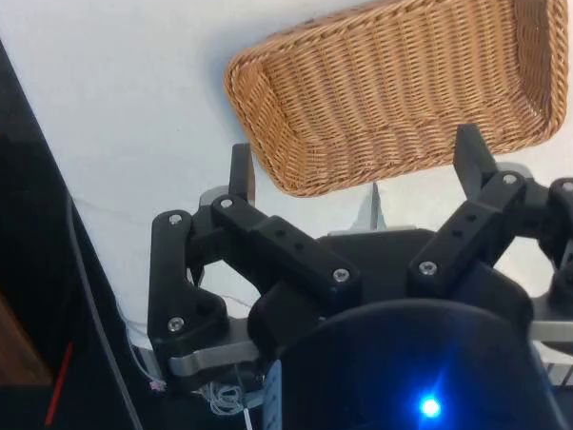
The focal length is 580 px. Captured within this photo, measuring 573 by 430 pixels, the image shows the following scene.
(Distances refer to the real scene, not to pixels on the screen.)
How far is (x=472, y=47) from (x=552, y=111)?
0.318 ft

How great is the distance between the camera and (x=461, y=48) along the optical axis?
1.853 feet

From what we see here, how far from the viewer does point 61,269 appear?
1297mm

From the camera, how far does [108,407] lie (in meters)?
1.158

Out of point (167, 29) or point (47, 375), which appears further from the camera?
point (47, 375)

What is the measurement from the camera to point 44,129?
0.657 metres

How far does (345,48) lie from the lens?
562 millimetres

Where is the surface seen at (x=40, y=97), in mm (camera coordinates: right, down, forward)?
(-263, -126, 626)

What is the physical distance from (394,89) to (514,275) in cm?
37.1

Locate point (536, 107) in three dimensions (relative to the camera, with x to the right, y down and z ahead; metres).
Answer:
(0.245, -0.105, 0.575)

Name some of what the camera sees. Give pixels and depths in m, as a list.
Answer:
- wicker basket (397, 81): 0.589 m

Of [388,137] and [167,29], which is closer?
[167,29]

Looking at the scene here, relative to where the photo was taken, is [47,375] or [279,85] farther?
[47,375]

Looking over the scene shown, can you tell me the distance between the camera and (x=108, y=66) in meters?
0.598

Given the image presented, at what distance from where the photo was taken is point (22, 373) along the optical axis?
1082mm

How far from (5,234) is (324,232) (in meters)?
0.984

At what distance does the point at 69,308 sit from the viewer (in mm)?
1209

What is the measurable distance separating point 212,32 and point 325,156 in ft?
0.581
